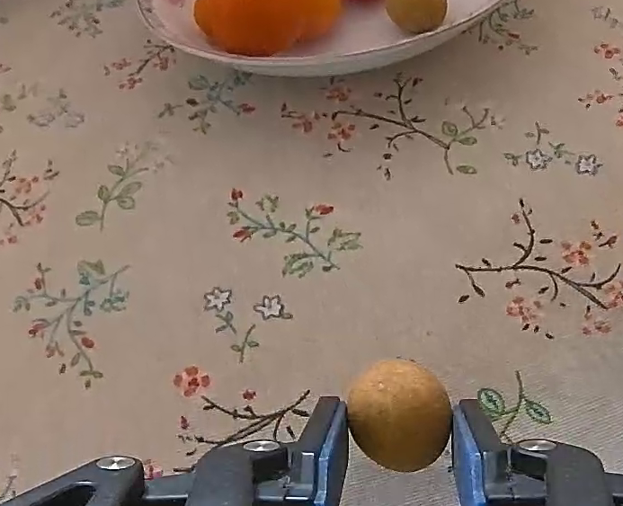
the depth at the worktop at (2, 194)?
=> 27.0 centimetres
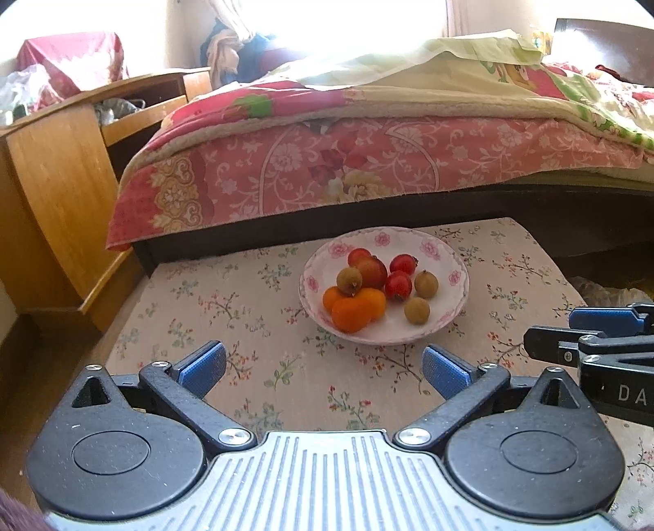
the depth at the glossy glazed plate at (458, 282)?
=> 30.2 centimetres
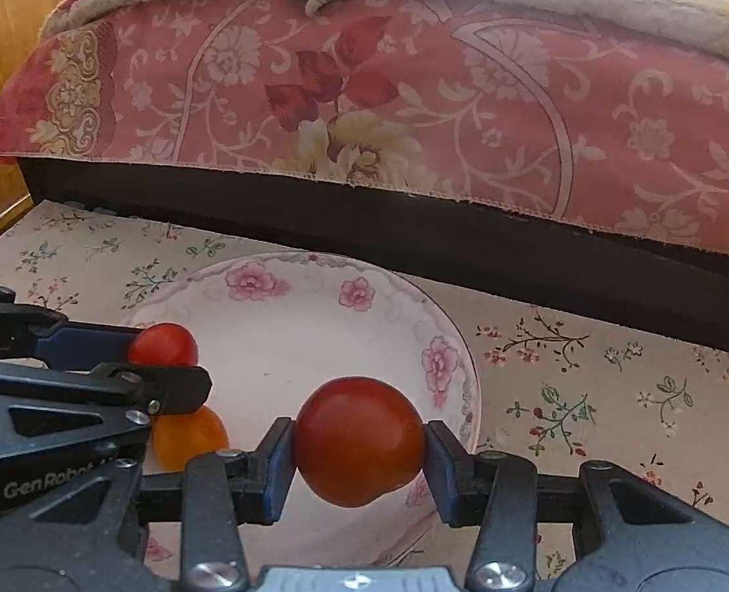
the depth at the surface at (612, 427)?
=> 20.5 centimetres
